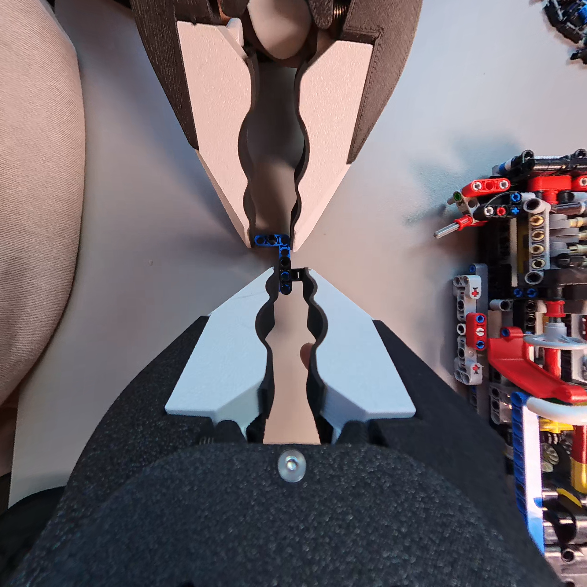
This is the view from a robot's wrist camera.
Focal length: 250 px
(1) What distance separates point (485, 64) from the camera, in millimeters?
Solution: It's 171 millimeters away.
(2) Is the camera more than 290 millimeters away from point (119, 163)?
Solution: Nope
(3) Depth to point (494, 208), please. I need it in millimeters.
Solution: It's roughly 145 millimeters from the lens.
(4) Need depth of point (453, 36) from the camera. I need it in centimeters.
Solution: Roughly 17.0 centimeters from the viewpoint.
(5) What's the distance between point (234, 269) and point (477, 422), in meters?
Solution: About 0.147 meters, straight-line.
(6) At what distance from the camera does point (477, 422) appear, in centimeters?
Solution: The camera is 6.1 centimeters from point (477, 422).
